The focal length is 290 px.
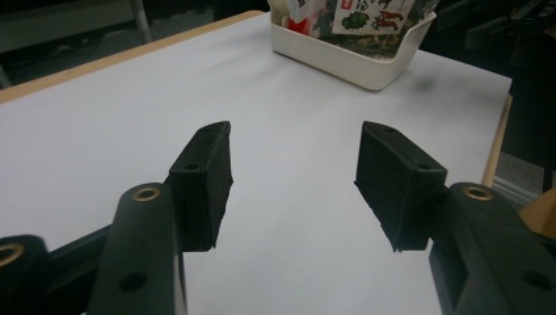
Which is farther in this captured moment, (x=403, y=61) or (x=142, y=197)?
(x=403, y=61)

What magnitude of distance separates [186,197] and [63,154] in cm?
29.1

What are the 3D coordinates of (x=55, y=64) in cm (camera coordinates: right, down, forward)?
(-138.0, -57.6, 175.0)

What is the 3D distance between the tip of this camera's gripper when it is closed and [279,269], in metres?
0.144

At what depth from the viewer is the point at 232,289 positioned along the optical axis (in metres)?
0.206

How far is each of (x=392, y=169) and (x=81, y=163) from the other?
30.7 centimetres

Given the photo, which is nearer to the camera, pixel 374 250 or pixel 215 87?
pixel 374 250

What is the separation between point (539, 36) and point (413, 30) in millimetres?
135

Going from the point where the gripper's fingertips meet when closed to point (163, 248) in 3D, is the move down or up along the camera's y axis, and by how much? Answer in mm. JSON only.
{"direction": "down", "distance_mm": 23}

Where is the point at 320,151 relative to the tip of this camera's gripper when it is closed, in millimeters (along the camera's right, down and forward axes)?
(43, -2, 215)

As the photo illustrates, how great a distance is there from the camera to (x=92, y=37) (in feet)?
6.462

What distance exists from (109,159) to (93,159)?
0.016 meters

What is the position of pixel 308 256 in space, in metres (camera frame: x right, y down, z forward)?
(0.025, 0.080, 0.230)

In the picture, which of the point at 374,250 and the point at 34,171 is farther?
the point at 34,171

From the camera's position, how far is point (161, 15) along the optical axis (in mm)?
2357

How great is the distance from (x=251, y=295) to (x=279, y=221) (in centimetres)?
6.8

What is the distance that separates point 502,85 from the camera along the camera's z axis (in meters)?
0.471

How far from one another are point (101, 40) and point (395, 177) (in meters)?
2.518

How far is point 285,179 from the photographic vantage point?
288 millimetres

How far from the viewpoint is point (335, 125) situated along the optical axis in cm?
36.0

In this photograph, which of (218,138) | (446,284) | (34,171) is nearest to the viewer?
(446,284)

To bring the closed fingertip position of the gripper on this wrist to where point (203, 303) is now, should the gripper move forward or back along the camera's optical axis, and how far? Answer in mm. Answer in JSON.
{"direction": "forward", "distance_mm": 90}

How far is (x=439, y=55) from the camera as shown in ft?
1.834

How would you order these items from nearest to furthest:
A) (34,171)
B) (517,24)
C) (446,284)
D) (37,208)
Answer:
(446,284), (37,208), (34,171), (517,24)

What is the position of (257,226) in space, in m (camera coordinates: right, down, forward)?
(-0.018, 0.059, 0.247)

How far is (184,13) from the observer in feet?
8.368

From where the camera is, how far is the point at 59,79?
15.76 inches
